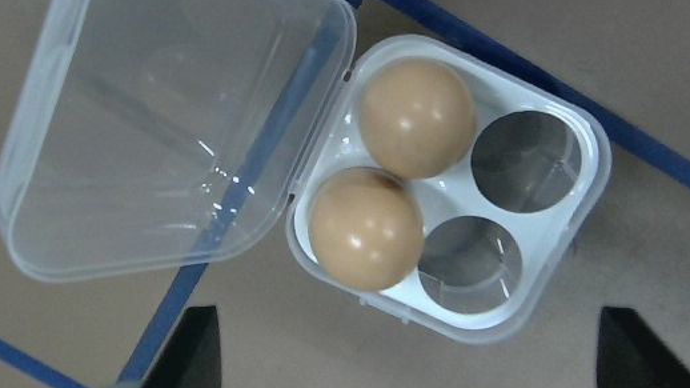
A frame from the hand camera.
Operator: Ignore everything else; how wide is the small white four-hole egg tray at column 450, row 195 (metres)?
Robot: 0.103m
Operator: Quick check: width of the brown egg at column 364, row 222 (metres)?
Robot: 0.040m
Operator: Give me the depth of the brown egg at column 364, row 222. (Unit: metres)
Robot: 0.215m
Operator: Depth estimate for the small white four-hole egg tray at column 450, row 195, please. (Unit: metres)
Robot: 0.238m
